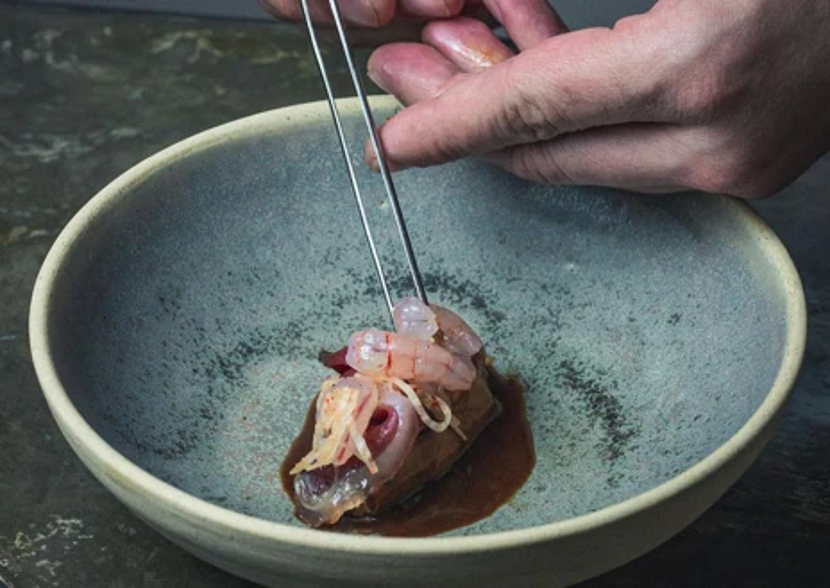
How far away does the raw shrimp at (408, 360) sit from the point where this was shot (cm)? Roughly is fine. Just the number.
57
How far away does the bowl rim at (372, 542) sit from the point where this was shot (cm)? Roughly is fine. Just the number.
48
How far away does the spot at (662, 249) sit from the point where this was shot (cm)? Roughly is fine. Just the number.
64
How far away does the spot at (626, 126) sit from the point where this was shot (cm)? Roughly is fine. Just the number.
57
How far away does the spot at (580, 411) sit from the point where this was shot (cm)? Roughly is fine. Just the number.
61
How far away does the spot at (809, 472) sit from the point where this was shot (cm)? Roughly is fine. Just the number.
60
